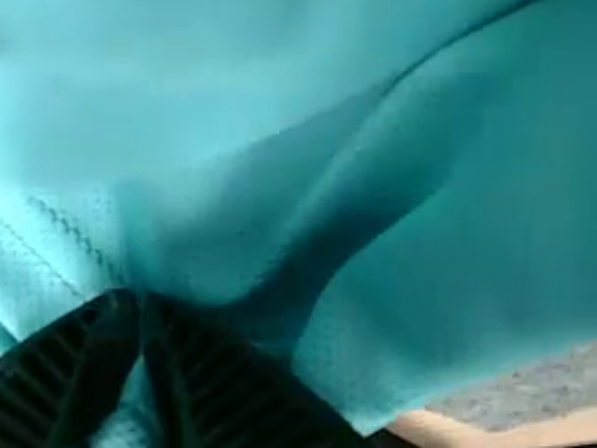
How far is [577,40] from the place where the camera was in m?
0.114

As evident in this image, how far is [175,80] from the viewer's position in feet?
0.362

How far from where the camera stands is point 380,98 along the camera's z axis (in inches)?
4.80

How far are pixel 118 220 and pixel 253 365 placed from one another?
1.30 inches

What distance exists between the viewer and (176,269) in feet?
0.435

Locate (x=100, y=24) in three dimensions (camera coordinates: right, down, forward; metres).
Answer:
(-0.025, -0.026, 0.103)

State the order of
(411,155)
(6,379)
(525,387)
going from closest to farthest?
(6,379), (411,155), (525,387)

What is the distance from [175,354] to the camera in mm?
115

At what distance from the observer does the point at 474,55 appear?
0.117 metres

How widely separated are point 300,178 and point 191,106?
23 mm

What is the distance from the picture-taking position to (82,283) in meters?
0.131

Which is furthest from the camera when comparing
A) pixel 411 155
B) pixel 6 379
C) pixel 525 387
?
pixel 525 387

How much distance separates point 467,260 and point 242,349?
0.127 feet

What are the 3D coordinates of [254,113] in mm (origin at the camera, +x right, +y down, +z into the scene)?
(-6, -16, 116)

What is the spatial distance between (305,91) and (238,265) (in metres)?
0.034

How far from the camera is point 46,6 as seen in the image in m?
0.101

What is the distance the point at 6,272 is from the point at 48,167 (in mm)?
24

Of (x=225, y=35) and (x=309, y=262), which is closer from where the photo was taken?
(x=225, y=35)

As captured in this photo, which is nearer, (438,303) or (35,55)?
(35,55)

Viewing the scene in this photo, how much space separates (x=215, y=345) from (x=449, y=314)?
1.50 inches

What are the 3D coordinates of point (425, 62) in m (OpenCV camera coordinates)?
(0.018, -0.023, 0.119)

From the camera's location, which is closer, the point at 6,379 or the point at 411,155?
the point at 6,379

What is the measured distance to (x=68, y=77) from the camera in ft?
0.353
